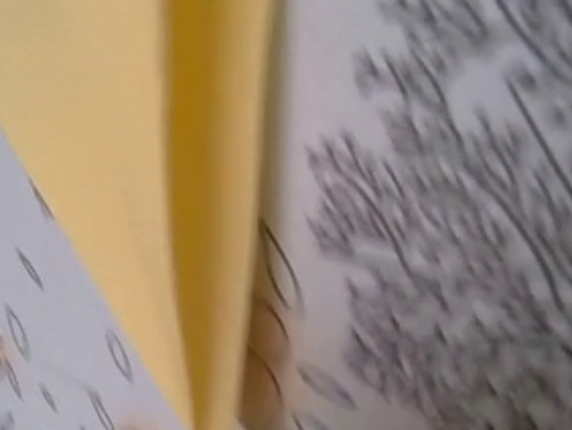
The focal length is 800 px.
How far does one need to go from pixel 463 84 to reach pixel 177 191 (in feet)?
0.10

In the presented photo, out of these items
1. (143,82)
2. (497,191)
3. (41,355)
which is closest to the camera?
(497,191)

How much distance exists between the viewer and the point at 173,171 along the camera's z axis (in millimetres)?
81

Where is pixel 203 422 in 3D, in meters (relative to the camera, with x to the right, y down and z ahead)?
(-0.009, 0.023, 0.086)

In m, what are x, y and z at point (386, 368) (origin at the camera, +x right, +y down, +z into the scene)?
(0.009, 0.014, 0.075)

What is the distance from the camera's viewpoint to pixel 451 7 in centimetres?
6.3

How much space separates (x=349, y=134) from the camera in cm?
7.1

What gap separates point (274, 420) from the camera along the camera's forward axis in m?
0.09

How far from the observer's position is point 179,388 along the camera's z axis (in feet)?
0.29

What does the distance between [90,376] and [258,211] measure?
41mm

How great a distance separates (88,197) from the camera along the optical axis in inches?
3.70

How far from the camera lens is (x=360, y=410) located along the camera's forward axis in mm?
78

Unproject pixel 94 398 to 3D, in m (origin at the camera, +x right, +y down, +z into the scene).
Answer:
(-0.026, 0.025, 0.105)

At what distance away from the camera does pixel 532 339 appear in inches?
2.55

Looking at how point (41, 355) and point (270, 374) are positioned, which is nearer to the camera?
point (270, 374)

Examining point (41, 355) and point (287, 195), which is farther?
point (41, 355)

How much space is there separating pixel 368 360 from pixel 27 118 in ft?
0.17

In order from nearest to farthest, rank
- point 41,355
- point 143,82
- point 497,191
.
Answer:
point 497,191 < point 143,82 < point 41,355

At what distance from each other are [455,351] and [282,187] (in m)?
0.02

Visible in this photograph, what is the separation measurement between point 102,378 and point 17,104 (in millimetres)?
36

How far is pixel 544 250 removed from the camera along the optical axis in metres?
0.06
